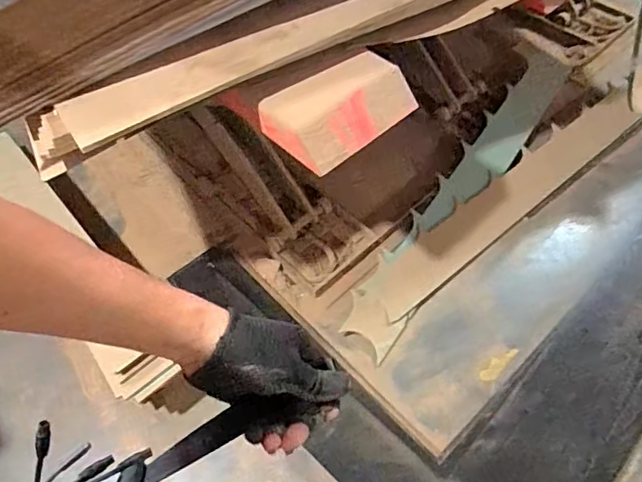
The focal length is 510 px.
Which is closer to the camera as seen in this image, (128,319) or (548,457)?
(128,319)

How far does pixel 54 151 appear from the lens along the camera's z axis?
3.229 feet

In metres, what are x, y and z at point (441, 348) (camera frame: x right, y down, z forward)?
(0.350, 0.312, 1.506)

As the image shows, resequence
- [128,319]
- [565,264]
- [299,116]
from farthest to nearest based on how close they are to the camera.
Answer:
[565,264], [299,116], [128,319]

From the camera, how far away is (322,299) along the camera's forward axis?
1.590 metres

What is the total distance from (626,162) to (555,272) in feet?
1.869

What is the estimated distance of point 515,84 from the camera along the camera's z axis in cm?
205.7

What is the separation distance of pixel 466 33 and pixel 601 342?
4.334 feet

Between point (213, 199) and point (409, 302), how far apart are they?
77.1 centimetres

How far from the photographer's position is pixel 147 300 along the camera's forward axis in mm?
394

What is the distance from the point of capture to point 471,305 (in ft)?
5.183

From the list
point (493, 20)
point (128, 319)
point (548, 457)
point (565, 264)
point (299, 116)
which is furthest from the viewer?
point (493, 20)

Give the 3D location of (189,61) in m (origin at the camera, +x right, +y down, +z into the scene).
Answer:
(-0.275, -0.377, 1.071)

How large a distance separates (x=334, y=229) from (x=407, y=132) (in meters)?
0.468

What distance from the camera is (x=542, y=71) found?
82.54 inches

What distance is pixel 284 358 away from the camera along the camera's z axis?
43.0 cm

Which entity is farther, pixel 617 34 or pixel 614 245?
pixel 617 34

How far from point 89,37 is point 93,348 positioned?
28.76 inches

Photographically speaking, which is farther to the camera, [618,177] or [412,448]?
[618,177]

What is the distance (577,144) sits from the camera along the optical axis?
190.7 centimetres

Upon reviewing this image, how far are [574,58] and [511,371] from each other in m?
1.445

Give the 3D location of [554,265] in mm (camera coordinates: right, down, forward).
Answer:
(740, 79, 1651)

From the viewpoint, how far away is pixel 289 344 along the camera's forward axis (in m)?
0.434
